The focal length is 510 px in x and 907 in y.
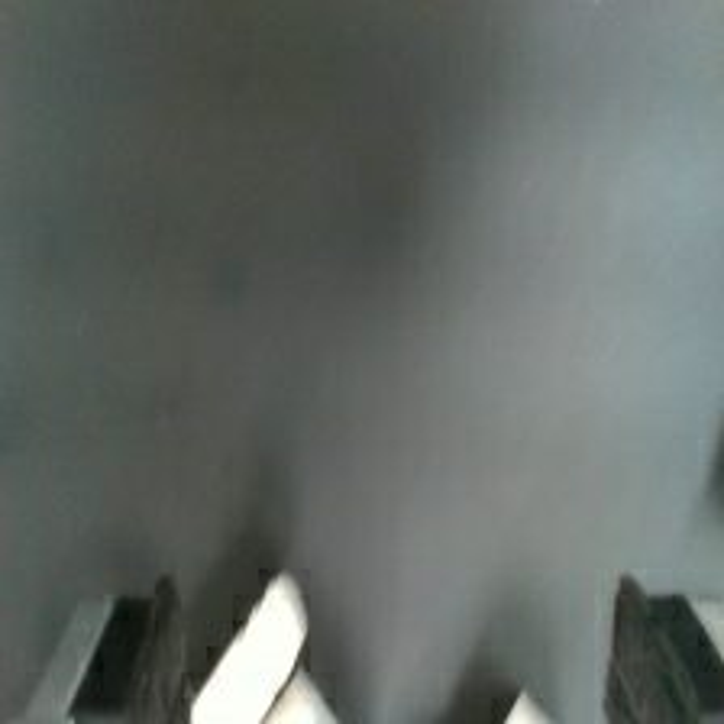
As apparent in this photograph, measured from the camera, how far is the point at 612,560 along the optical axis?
165 millimetres

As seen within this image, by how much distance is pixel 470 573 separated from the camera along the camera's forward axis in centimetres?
16.5

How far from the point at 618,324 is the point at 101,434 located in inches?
6.09

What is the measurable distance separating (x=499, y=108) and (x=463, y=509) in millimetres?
69

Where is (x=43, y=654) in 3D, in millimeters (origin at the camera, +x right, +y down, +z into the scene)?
(-106, 55, 167)

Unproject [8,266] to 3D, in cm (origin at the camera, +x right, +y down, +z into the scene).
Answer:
(-10.2, -1.4, 14.5)

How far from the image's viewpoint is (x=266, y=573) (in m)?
0.163

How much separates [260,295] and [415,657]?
84mm

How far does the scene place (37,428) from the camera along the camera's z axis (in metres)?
0.153

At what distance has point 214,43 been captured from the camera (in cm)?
13.5

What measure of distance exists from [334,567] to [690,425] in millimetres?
113

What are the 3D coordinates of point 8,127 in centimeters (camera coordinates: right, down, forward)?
(-9.7, -3.5, 13.8)

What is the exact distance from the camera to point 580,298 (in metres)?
0.149

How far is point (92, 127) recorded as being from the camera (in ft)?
0.453

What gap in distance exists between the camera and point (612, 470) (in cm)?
15.9

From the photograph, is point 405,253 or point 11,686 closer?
point 405,253

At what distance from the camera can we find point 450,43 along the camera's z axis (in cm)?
13.6

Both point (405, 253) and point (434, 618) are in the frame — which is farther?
point (434, 618)

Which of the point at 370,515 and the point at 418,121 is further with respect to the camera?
the point at 370,515

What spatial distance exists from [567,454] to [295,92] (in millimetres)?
101

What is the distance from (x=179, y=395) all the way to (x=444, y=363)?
0.079 metres
